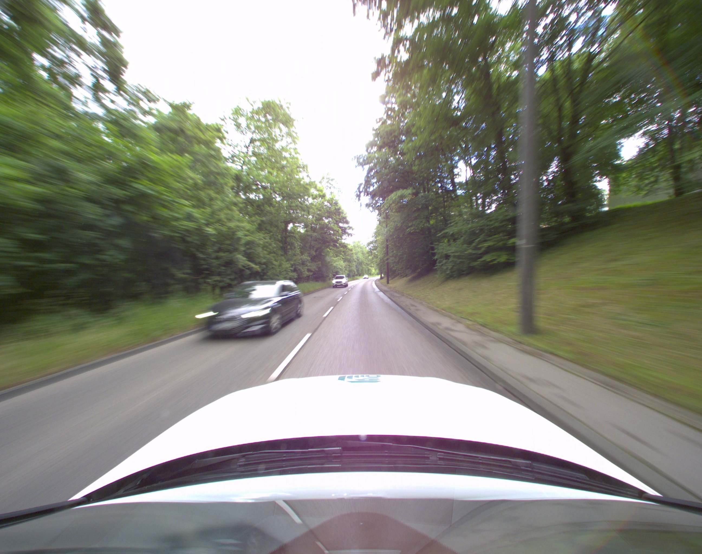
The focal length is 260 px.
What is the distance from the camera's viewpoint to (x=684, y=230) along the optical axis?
22.3 ft

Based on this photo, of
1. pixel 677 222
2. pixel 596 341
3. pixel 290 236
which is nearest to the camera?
pixel 596 341

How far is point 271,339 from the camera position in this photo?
6.49 metres

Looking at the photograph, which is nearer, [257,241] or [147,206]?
[147,206]

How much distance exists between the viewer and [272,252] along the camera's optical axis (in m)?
19.9

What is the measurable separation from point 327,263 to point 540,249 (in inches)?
1425

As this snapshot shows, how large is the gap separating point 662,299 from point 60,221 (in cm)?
1295

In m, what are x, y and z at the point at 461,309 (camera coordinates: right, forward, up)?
(3.58, 8.93, -1.14)

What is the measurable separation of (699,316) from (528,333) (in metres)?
2.21

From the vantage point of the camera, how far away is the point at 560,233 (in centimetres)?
1321

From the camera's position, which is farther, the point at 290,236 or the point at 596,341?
the point at 290,236

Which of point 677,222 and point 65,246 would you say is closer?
point 65,246

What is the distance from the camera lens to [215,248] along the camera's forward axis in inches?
444

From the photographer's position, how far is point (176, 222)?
9170 mm

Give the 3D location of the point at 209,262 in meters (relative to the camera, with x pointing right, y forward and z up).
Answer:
(-6.18, 11.07, 0.53)

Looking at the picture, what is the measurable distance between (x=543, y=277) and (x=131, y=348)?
11.2 meters

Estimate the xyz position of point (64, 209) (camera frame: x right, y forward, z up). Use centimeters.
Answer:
(-636, 574, 142)

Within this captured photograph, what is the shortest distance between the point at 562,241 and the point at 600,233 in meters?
1.49

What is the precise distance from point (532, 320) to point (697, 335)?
208 cm

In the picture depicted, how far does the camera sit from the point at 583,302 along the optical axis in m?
5.81

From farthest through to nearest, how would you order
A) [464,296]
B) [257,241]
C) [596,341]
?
1. [257,241]
2. [464,296]
3. [596,341]

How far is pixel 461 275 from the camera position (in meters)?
15.9

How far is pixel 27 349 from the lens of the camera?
4.55m
